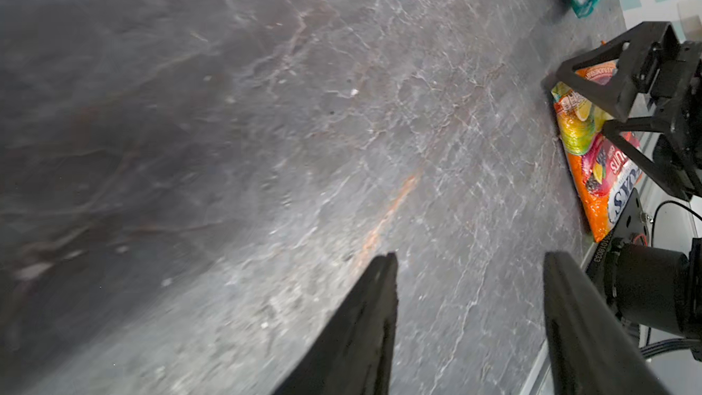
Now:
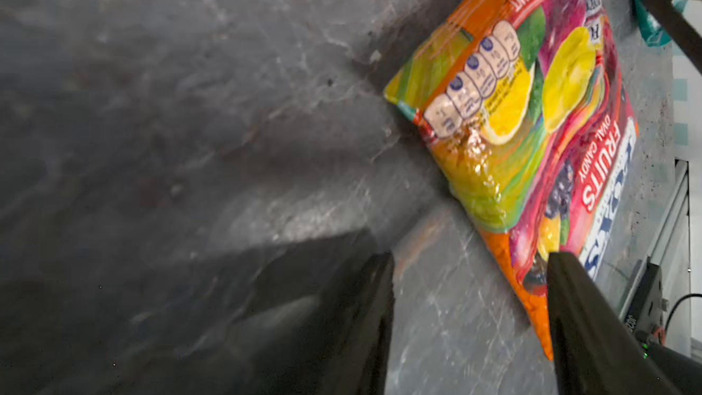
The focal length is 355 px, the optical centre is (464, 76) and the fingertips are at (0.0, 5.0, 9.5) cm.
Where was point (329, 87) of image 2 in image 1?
[333, 115]
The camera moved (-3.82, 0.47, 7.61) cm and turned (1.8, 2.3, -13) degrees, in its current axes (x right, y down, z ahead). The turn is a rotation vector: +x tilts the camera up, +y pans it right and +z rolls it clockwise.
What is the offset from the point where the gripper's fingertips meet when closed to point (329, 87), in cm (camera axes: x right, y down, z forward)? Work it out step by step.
In image 1: (333, 115)
Lens distortion: small
Corrected for the turn = (333, 115) rotated by (-1.8, -2.3, 13) degrees = (309, 94)
Shift in x = 309 - 329 = -20 px
Pixels from centre = 309 - 464 = -155 px
Depth = (focal length * move right - pixels from centre * move ahead) / shift = (355 * (-3.82) - (-155) * 7.61) / (-20) = (-1356.1 - (-1179.55)) / (-20) = -176.55 / (-20) = 8.8 cm
Right of the camera = (x - centre x) * depth / focal length = (329 - 464) * 8.8 / 355 = -3.3 cm
Down from the camera = (y - centre y) * depth / focal length = (87 - 76) * 8.8 / 355 = 0.3 cm
Offset = (right, down, depth) - fingertips = (-3.3, 0.3, 8.8) - (0.0, 5.0, 9.5) = (-3.3, -4.7, -0.7) cm
If I closed now, would that point be between the fingertips? no
